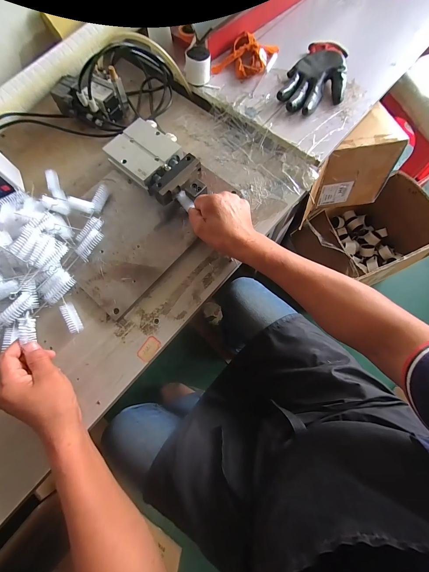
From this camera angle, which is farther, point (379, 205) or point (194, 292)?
point (379, 205)

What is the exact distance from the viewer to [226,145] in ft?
1.635

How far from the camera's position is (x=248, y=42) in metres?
0.529

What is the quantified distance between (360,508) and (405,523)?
1.20 inches

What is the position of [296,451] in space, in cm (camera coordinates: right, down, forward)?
(11.4, 22.9, 33.7)

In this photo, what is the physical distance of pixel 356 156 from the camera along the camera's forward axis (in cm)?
65.0

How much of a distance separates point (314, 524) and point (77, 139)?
28.02 inches

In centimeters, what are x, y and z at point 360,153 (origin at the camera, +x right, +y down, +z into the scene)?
(38.8, -35.1, 64.3)

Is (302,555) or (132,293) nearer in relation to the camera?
(302,555)

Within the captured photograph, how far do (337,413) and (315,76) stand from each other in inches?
25.61

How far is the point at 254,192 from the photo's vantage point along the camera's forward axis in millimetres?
463

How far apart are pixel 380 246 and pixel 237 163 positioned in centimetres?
89.6

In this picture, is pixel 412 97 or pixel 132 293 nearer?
pixel 132 293

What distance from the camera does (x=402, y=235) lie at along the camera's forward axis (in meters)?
0.975

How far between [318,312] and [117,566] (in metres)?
0.381

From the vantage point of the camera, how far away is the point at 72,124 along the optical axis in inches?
20.57

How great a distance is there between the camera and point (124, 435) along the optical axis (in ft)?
1.641

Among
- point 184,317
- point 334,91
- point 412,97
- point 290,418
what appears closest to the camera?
point 184,317

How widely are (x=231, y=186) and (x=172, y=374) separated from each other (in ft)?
2.828

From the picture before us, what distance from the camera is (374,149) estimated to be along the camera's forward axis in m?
0.637

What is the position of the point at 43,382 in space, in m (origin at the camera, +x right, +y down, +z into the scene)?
(-0.222, 0.125, 0.315)

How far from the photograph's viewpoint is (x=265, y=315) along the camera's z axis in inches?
20.52

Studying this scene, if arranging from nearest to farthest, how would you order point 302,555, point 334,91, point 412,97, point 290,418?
point 302,555
point 290,418
point 334,91
point 412,97
